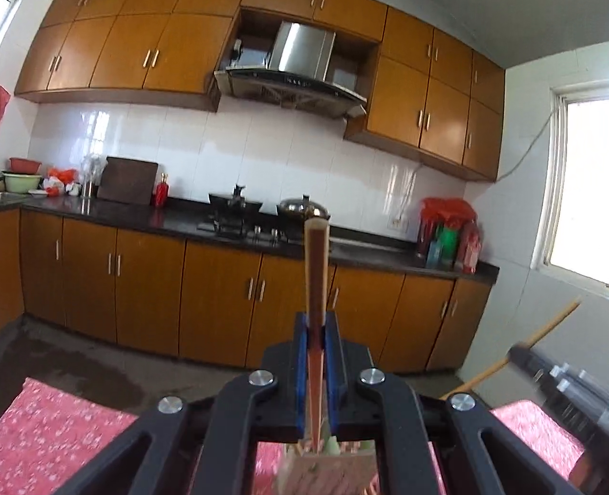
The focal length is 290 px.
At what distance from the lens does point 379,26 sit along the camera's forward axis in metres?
1.42

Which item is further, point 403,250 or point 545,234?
point 403,250

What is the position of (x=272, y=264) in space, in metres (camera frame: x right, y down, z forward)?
(-0.151, 0.081, 1.405)

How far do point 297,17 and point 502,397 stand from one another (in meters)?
2.66

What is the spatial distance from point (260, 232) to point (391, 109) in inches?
41.40

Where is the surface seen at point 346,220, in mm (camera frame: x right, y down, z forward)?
(290, -187, 2017)

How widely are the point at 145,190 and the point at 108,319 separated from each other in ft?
2.76

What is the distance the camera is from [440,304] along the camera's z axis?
163.0 cm

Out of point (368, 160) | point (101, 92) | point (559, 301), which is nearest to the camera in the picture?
point (559, 301)

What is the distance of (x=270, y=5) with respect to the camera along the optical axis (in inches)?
50.78

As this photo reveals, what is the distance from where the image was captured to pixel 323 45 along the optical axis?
1.45m

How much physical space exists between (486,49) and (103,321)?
125.14 inches

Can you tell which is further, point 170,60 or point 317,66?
point 317,66

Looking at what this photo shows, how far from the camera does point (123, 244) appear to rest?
4.095 feet

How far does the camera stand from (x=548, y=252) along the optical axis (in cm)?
137.4

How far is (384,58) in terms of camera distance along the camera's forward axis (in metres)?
1.47

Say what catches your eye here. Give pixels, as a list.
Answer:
- long brown wooden chopstick [315,272]

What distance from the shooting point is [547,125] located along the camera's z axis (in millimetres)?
1295
